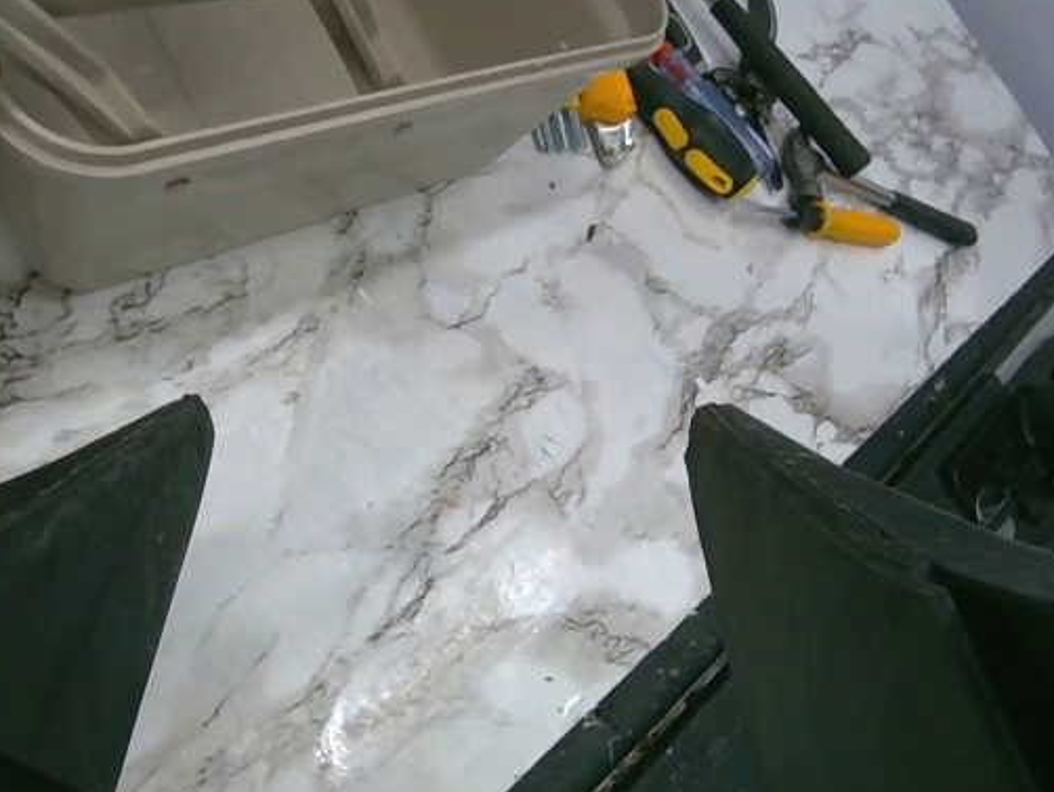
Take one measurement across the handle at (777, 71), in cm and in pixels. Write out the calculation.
Actual size ≈ 12.6 cm
Edges: (718, 1), (860, 170)
Size in pixels = √((860 − 718)² + (170 − 1)²) = 221 px
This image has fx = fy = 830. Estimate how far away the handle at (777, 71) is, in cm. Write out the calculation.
Depth = focal length × actual size / size in pixels = 830 × 12.6 / 221 = 47.3 cm
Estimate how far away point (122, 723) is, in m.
0.114
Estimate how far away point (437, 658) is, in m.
0.276
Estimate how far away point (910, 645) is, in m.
0.072
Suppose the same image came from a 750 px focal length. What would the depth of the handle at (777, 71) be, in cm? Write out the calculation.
Depth = focal length × actual size / size in pixels = 750 × 12.6 / 221 = 42.8 cm
